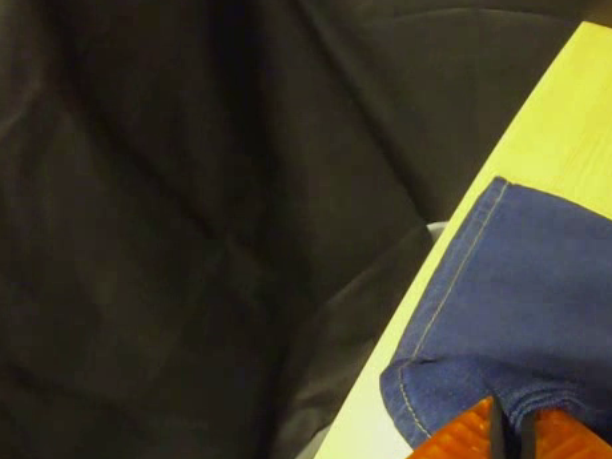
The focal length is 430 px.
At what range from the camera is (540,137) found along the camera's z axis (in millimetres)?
335

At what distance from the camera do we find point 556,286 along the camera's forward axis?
0.26 m

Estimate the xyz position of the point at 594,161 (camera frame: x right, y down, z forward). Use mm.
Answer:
(244, -72, 302)

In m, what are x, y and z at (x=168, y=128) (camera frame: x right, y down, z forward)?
(-0.187, -0.135, 0.511)

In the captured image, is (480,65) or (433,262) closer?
(433,262)

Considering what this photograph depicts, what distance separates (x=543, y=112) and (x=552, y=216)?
0.14 m

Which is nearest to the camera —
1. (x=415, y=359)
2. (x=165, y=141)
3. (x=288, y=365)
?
(x=415, y=359)

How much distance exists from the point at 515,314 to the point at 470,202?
11.8 cm

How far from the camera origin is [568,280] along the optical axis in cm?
25.6

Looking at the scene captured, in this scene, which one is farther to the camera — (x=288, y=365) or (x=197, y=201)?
(x=288, y=365)

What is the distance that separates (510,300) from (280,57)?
492 mm

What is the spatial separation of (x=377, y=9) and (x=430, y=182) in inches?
16.92

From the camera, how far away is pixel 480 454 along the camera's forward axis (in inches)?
3.73

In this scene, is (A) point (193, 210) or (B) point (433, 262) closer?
(B) point (433, 262)

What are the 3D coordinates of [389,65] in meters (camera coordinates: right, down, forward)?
(0.107, -0.284, 0.610)

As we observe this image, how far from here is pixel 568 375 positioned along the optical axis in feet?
0.76

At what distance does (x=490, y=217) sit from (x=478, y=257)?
41mm

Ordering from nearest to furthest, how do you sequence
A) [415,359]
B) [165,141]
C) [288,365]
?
[415,359], [165,141], [288,365]

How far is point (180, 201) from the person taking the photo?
22.41 inches

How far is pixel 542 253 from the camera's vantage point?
27.8 cm

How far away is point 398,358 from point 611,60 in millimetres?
415

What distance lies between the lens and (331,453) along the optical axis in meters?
0.28

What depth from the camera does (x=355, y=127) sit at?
2.334 ft
